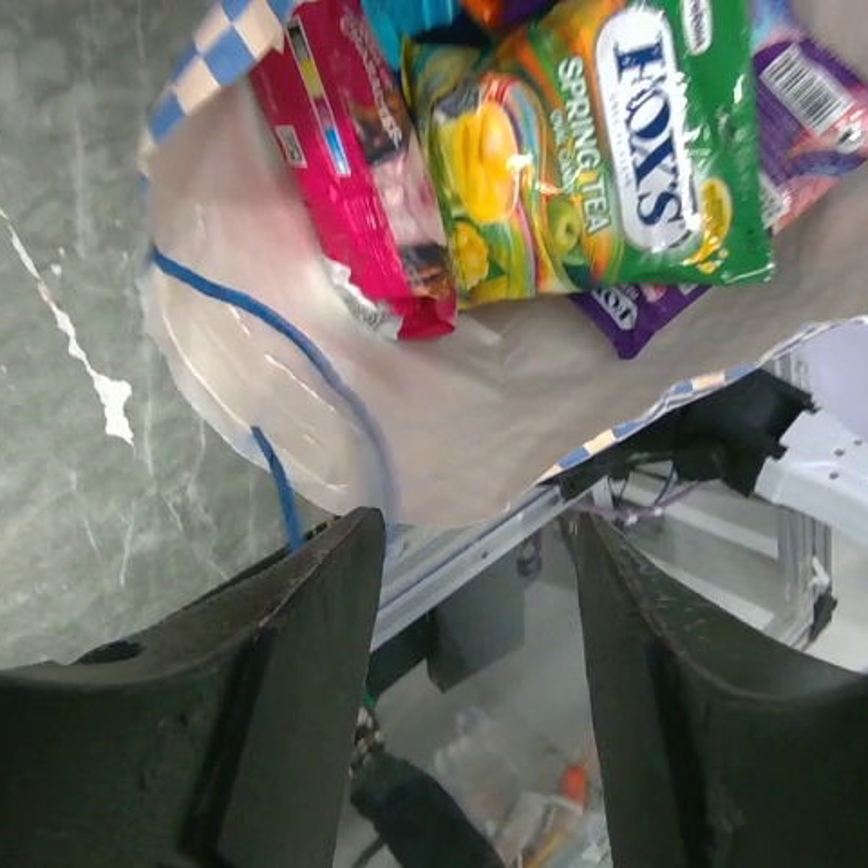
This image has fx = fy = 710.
> If a marble started at the green-yellow packet near 601,145 and rolled straight toward the left edge of the photo, would it cross the photo's centre line?
yes
> Always grabbing the leftmost remaining item in view, which of the green-yellow packet near 601,145 or the purple packet near 812,109 gets picked second?
the purple packet
> If a curtain were drawn across the photo starting from the left edge, would the purple packet near 812,109 be hidden before the centre is?
no
